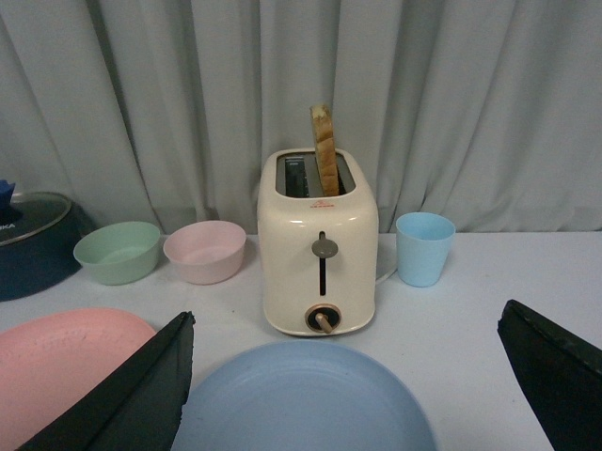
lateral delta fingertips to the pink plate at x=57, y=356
Left: 28cm
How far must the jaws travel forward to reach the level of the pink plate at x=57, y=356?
21cm
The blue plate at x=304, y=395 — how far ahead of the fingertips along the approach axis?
16cm
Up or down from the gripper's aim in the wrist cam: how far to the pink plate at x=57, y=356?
Down: 25cm
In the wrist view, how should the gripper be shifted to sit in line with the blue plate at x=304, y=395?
Left: 1cm and down: 25cm
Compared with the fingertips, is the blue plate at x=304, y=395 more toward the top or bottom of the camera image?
Bottom
